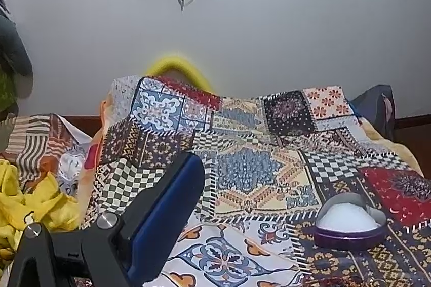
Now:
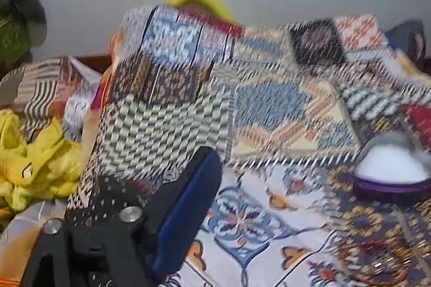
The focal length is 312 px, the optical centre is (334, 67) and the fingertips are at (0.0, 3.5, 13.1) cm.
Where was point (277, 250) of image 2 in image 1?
[253, 283]
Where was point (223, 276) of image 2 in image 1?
out of view
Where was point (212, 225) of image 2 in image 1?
[202, 265]
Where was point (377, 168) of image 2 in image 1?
[335, 222]
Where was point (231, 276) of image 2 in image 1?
out of view
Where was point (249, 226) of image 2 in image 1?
[231, 266]
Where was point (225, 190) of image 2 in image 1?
[211, 239]
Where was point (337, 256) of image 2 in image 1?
out of view
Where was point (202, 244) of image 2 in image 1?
[195, 278]
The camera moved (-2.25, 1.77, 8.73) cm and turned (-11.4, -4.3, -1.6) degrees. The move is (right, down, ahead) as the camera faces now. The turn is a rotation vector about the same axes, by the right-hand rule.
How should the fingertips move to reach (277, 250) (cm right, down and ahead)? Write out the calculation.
In image 1: (253, 283)
Lens distortion: too large to triangulate
Depth by eye ≈ 23.5 cm
Right of the camera ≈ -5.0 cm
Down from the camera ≈ 16.0 cm
Offset = (right, down, depth) - fingertips = (-5.0, 16.0, 23.5) - (0.0, 3.5, 13.1) = (-5.0, 12.5, 10.4) cm
Between the fingers? no
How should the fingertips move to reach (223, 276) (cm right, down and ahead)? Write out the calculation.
In image 1: out of view, so can't triangulate
Depth by eye ≈ 19.6 cm
Right of the camera ≈ -8.9 cm
Down from the camera ≈ 16.7 cm
Offset = (right, down, depth) - fingertips = (-8.9, 16.7, 19.6) - (0.0, 3.5, 13.1) = (-8.9, 13.2, 6.5) cm
Between the fingers? no
